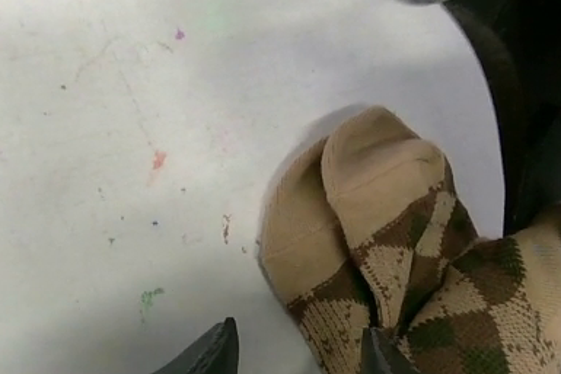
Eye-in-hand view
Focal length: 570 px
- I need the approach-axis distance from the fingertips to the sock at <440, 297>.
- Approximately 1.1 inches
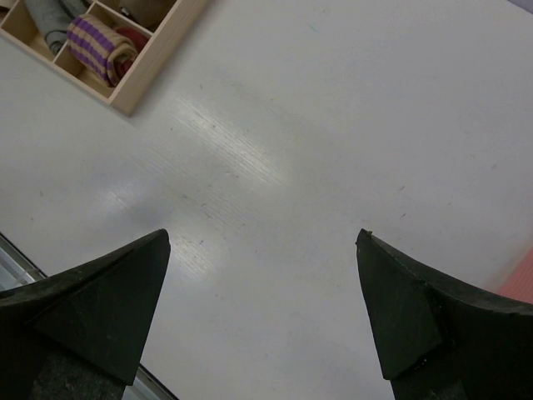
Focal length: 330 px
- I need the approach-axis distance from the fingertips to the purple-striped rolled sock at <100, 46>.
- Approximately 14.0 inches
